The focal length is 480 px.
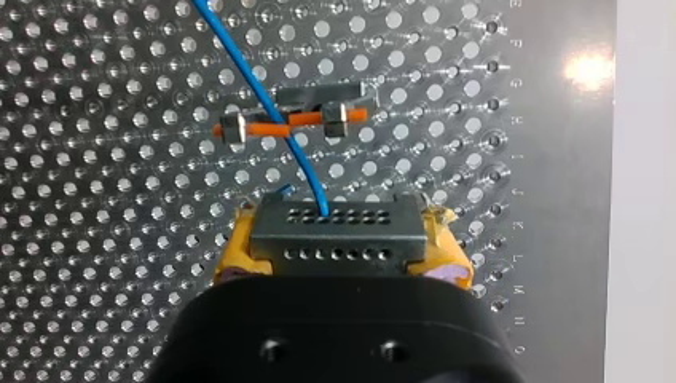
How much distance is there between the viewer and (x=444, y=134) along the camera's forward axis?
277 millimetres

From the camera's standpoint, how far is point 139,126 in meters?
0.30

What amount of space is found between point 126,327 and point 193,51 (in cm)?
20.1

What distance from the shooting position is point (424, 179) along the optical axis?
0.29 m

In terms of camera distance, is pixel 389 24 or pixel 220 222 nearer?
pixel 389 24

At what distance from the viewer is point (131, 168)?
31.2 cm

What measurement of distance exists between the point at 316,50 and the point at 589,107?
15.4cm

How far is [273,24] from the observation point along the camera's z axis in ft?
0.91

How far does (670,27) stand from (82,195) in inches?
14.40

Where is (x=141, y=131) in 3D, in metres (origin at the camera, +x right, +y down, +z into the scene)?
(-0.124, -0.042, 0.305)

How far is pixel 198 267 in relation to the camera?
0.33 m

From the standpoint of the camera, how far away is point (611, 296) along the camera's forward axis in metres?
0.29

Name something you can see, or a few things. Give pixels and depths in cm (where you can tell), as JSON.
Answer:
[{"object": "orange-barred clip", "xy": [290, 120], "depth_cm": 12.3}, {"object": "blue cable", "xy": [260, 91]}, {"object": "black connector", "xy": [335, 232]}]

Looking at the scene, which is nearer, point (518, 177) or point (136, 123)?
point (518, 177)

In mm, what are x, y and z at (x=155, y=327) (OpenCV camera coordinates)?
(-129, 93, 342)

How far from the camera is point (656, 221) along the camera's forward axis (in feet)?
0.91

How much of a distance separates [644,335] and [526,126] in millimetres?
151

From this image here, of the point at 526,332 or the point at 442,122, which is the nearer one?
the point at 442,122
